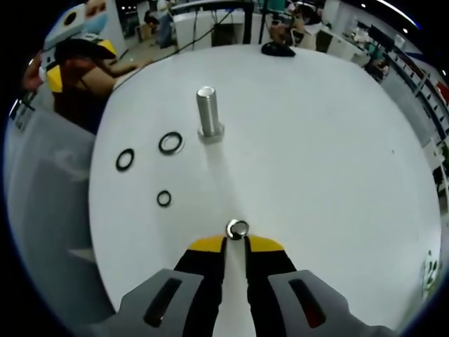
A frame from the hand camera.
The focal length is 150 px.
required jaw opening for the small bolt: 0.8 inches.
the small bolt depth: 5.2 inches.
